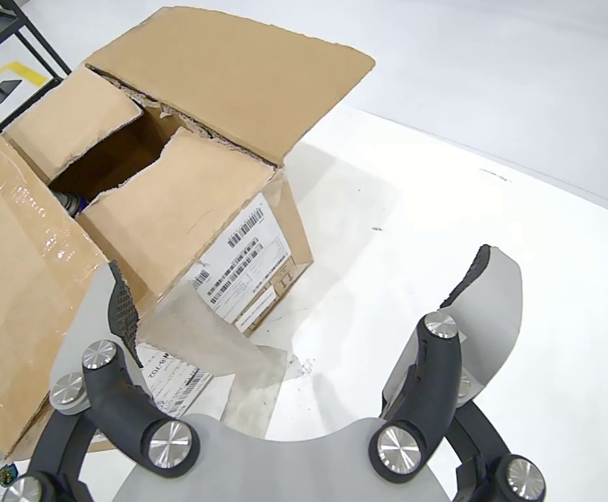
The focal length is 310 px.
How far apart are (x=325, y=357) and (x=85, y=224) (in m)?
0.23

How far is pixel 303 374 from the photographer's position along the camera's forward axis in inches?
11.93

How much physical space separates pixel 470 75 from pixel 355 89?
50.6 centimetres

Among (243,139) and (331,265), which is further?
(331,265)

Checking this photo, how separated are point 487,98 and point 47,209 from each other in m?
1.51

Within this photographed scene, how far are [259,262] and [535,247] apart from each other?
270 millimetres

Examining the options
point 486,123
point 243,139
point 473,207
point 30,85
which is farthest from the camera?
point 30,85

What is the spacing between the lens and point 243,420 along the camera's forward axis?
29.7 cm

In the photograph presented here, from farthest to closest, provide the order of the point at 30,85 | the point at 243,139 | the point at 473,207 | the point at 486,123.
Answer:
the point at 30,85, the point at 486,123, the point at 473,207, the point at 243,139

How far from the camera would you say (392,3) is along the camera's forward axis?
1.65 metres

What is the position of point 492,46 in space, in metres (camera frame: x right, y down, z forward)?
(0.871, -0.946, 1.374)

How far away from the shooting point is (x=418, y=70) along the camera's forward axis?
1.39 meters

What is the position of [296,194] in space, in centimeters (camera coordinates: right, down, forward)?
(-1.4, -6.7, 39.0)

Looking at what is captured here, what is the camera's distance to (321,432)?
0.920 feet

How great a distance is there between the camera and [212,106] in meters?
0.24

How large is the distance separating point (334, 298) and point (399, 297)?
0.214 feet

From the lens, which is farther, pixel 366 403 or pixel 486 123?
pixel 486 123

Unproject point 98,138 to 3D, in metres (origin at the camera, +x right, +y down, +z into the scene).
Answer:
(-0.189, -0.101, 0.276)

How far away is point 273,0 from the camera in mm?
1906

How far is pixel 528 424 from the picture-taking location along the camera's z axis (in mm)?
251

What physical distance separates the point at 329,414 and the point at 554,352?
0.20 metres

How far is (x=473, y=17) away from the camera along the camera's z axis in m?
1.49

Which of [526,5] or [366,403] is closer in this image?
[366,403]
